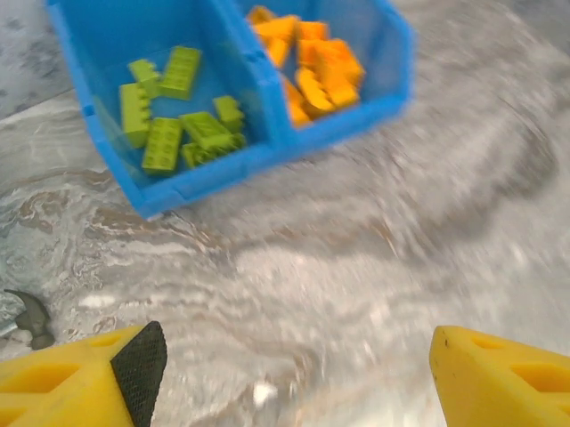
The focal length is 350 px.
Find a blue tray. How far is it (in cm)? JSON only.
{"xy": [105, 35], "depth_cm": 39.3}
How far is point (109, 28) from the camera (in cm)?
39.0
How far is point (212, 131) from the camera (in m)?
0.36
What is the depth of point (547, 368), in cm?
6.8
